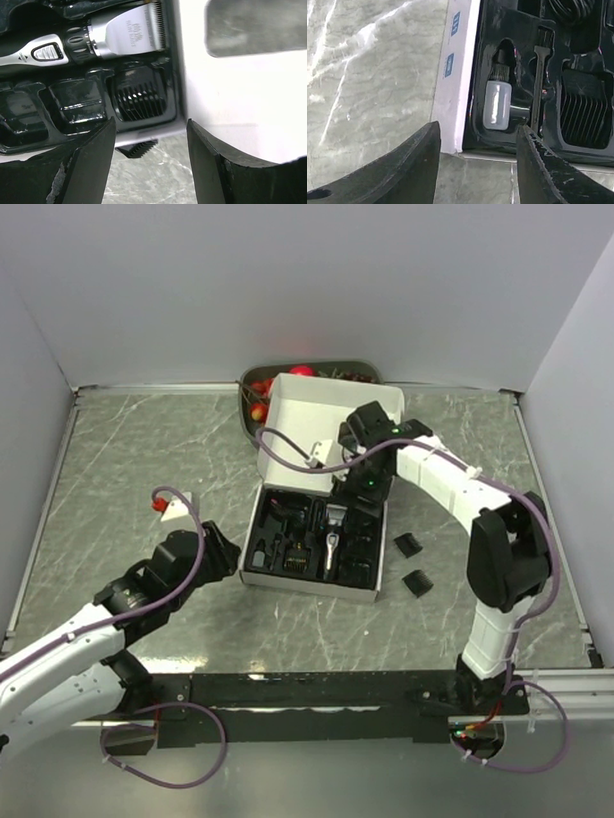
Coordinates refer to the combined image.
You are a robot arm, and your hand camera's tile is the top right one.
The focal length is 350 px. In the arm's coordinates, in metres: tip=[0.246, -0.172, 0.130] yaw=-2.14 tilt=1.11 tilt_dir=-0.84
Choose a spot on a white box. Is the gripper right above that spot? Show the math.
White box: at (460, 35)
Going straight down, the gripper lands at: (407, 137)
Gap right in the image ≈ 0.019 m
Gap up in the image ≈ 0.067 m
Image right, in the arm's axes = (cos(yaw), sin(yaw)) = (cos(-2.14), sin(-2.14)) = (-0.539, -0.842)
Image up, in the arm's axes = (-sin(yaw), cos(yaw)) = (0.842, -0.539)
Move = gap right × image right + gap up × image up = 0.019 × (-0.539, -0.842) + 0.067 × (0.842, -0.539) = (0.046, -0.052) m
New position = tip + move = (0.246, -0.172) + (0.046, -0.052) = (0.292, -0.224) m
Length of the move = √(0.046² + (-0.052)²) = 0.069 m
Lined up (within 0.02 m)? 0.069 ≥ 0.02, so no
